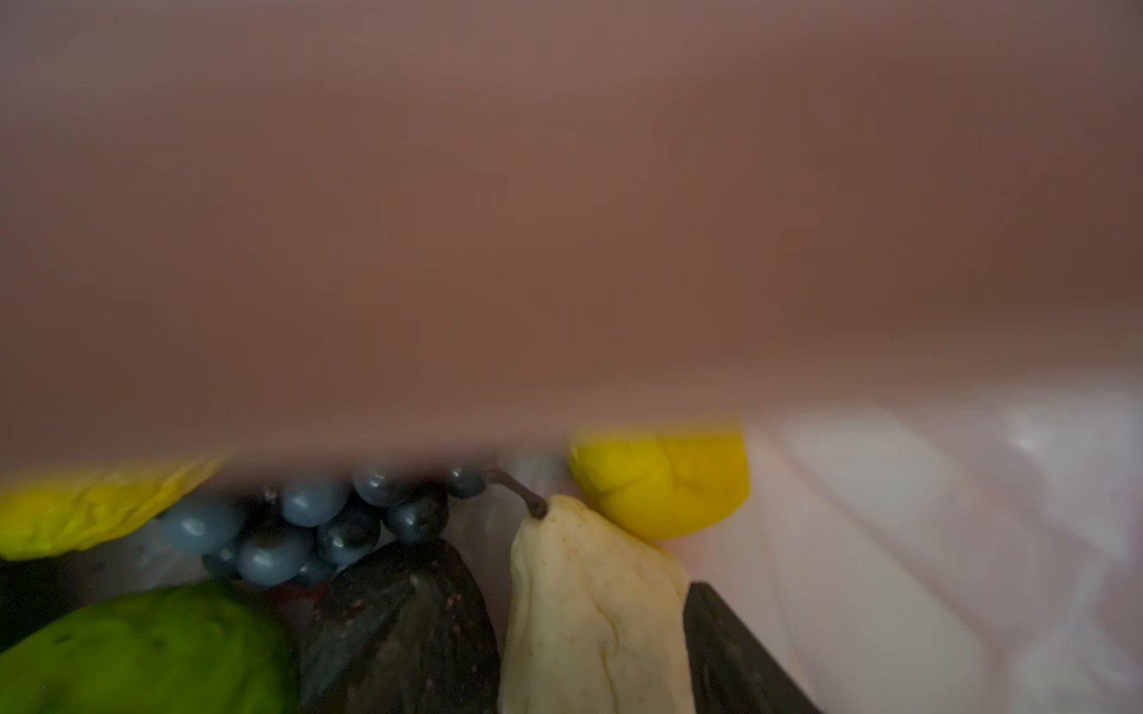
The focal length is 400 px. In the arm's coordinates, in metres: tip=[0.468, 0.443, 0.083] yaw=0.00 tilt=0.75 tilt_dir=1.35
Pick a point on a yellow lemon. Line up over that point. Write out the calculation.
Yellow lemon: at (664, 484)
Going straight down, the gripper lands at: (555, 590)
Gap right in the picture ≈ 0.036 m
Gap up in the picture ≈ 0.025 m
Picture right, in the arm's axes = (cos(yaw), sin(yaw)) = (cos(0.00), sin(0.00)) = (1.000, 0.000)
Picture up, in the arm's axes = (-sin(yaw), cos(yaw)) = (0.000, 1.000)
Move = gap right × picture right + gap up × picture up = 0.036 × (1.000, 0.000) + 0.025 × (0.000, 1.000) = (0.036, 0.025) m
Goal = tip + move = (0.468, 0.443) + (0.036, 0.025) = (0.504, 0.468) m
Distance to move = √(0.036² + 0.025²) = 0.044 m
Lined up before the move (within 0.02 m)? 0.044 ≥ 0.02, so no
